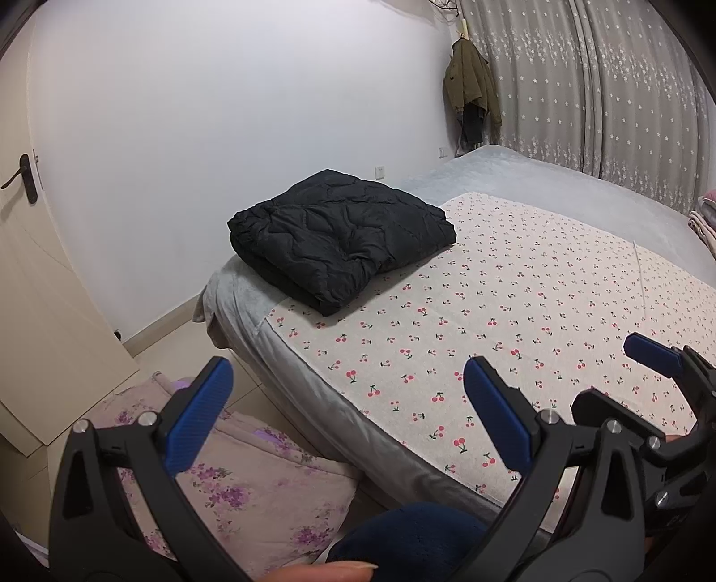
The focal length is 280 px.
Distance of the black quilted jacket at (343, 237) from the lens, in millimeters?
475
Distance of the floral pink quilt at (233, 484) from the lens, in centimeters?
28.0
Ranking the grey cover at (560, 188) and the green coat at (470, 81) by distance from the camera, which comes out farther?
green coat
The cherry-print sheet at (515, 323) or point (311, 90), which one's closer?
cherry-print sheet at (515, 323)
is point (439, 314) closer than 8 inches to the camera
no
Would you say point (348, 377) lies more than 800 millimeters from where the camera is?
no
